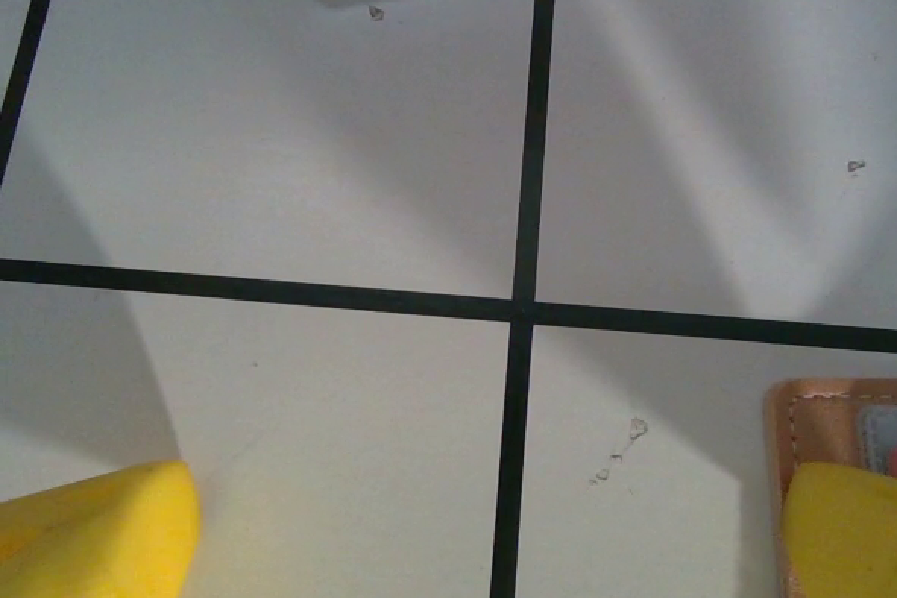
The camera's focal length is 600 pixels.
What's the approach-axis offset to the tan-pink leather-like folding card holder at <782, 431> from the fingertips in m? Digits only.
0.008
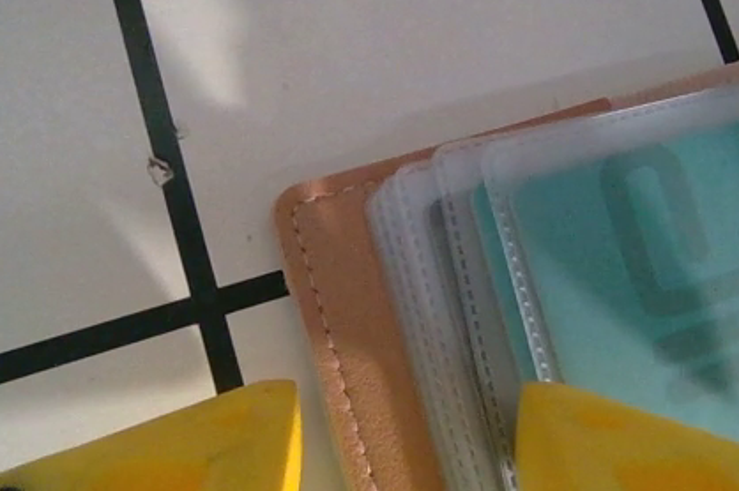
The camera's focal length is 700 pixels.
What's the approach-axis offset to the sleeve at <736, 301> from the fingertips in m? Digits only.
0.017
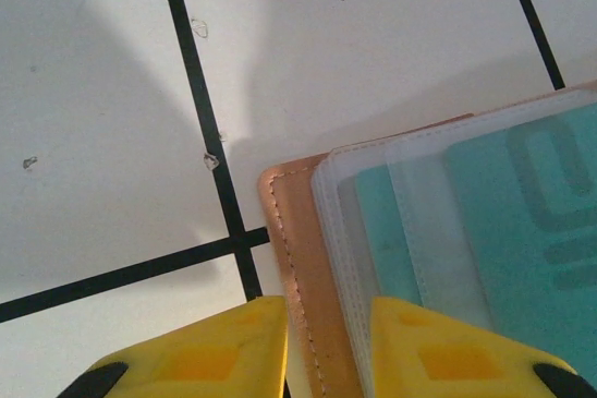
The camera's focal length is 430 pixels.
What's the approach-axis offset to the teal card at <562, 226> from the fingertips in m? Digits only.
0.029
